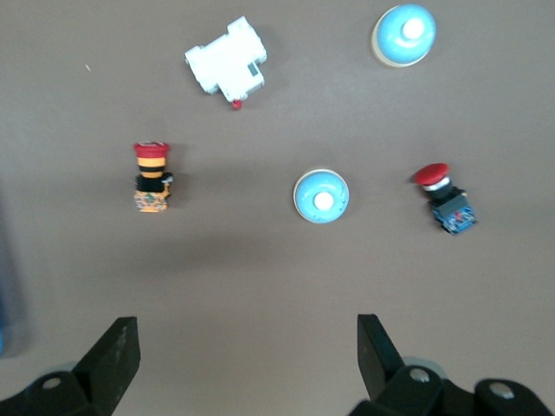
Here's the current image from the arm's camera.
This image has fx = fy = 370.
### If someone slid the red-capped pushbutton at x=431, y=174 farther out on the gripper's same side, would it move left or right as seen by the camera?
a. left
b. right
b

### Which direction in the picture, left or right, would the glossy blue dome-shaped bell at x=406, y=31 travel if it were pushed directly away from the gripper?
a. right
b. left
a

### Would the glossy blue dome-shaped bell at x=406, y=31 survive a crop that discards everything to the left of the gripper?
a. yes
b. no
a

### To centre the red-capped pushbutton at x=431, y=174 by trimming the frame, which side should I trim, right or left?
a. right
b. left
b

